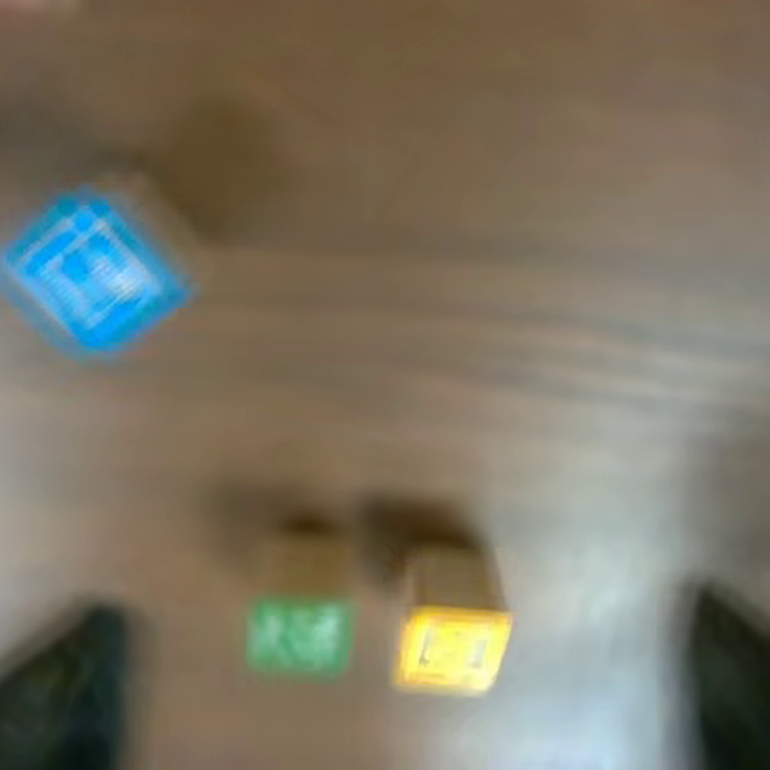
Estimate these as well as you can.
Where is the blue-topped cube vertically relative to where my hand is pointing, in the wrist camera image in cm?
up by 2.5

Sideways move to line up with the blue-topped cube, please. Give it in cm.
left by 6.6

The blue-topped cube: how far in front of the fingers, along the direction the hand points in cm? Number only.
8.1

